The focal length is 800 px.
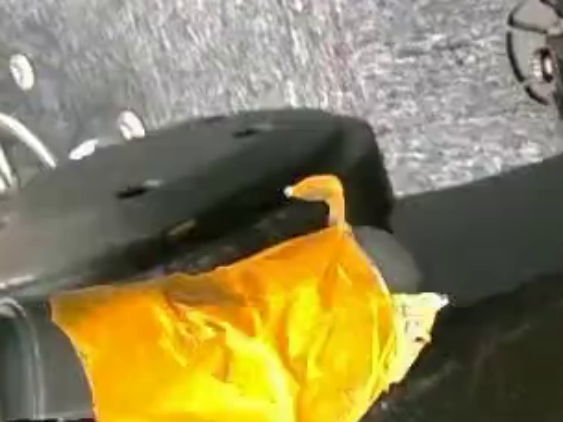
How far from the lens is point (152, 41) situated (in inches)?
35.27

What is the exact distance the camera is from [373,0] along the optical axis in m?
0.70

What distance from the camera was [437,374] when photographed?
15.3 centimetres

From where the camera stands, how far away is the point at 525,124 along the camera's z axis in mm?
656

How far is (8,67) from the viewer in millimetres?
1067

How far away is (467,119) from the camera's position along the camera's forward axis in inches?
27.12

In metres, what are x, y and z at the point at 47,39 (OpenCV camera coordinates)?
(-0.279, -0.210, 1.002)

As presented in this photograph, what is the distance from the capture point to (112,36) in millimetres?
931

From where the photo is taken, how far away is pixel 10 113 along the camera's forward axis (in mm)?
1095

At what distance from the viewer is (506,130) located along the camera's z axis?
0.67m

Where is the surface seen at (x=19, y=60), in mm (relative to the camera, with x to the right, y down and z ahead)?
(-325, -193, 1048)
